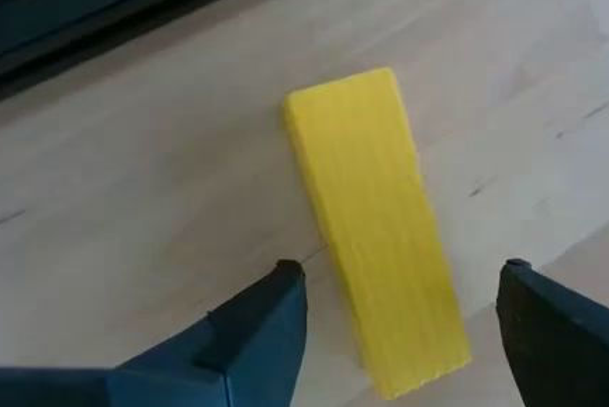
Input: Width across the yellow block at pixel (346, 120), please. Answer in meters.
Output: 0.024 m
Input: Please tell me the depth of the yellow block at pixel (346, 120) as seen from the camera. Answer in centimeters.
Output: 9.8 cm
